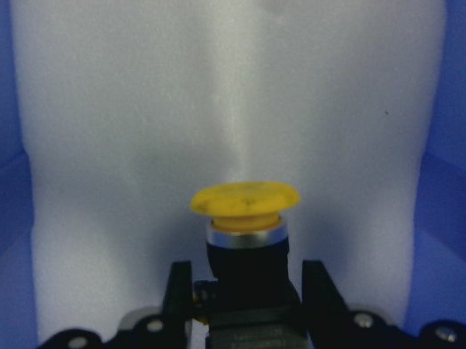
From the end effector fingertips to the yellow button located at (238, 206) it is 3 cm.
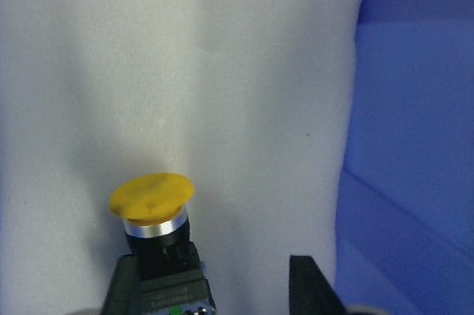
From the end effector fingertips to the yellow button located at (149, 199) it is 5 cm.
